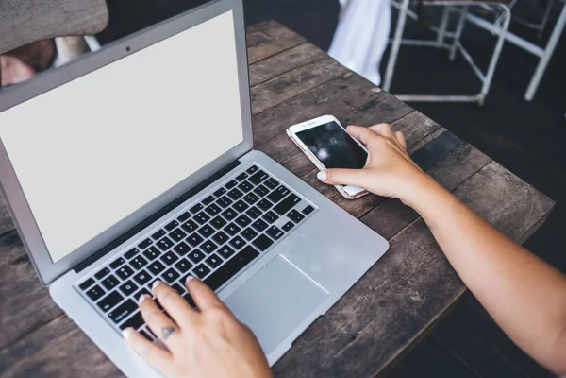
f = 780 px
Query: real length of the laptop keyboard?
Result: 25.2 cm
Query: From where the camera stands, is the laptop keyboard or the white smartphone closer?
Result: the laptop keyboard
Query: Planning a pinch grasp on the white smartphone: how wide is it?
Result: 6.0 cm
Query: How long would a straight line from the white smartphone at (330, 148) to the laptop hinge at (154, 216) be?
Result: 25.1 cm
